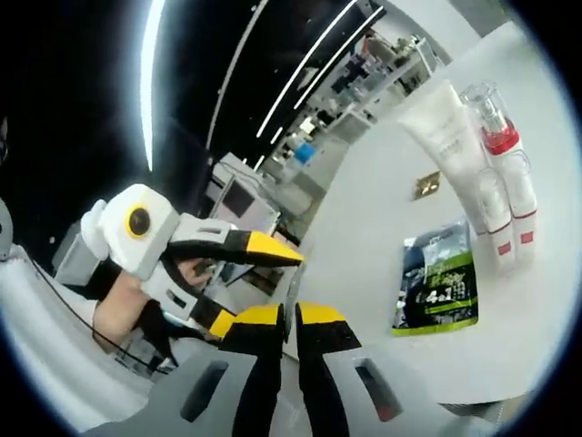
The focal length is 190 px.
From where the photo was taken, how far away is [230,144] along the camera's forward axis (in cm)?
448.3

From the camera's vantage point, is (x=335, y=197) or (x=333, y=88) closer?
(x=335, y=197)

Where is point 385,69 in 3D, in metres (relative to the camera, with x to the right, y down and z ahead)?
(1.933, -2.978, 2.605)

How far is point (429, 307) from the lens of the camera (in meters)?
0.17

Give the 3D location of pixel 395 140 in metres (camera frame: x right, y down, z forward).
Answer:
(0.390, -0.286, 0.584)

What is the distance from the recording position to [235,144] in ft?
14.99

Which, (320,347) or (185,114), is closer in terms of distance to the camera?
(320,347)

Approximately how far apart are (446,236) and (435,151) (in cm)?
16.1

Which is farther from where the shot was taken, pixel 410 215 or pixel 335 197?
pixel 335 197

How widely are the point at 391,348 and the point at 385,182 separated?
426mm

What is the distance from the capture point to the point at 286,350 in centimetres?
34.6

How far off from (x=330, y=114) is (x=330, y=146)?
8.040 feet

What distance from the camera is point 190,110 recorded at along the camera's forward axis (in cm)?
252.3

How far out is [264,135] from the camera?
4.79 m

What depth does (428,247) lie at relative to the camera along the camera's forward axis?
8.98 inches

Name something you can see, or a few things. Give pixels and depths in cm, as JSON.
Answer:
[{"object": "glossy green sachet", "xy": [437, 292], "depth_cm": 16.8}]

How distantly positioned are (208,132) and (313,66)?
2.99 m

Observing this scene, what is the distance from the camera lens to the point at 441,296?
0.527ft
